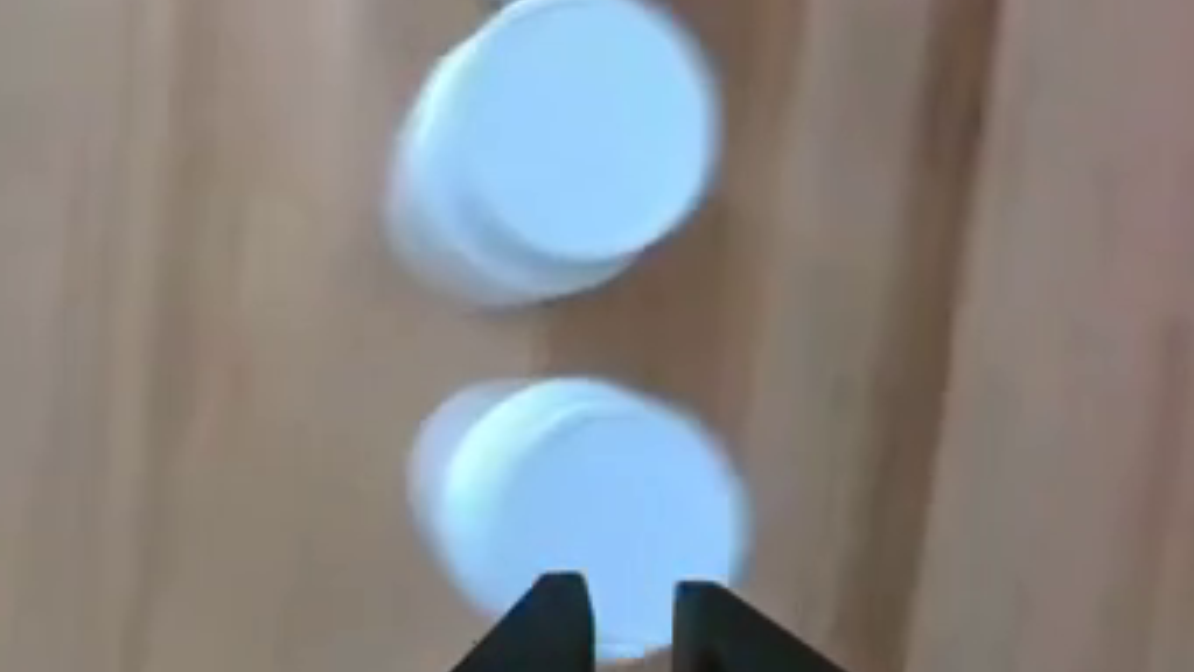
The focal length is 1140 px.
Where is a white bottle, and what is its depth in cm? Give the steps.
Location: (558, 138)
Opposite edges: (465, 42), (633, 262)
Apparent size = √((633 − 465)² + (262 − 42)²) = 277 px
Real size ≈ 3.5 cm
Depth = focal length × real size / apparent size = 1140 × 3.5 / 277 = 14.4 cm
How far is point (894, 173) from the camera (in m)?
0.233
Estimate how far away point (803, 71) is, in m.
0.227
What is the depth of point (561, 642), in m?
0.089
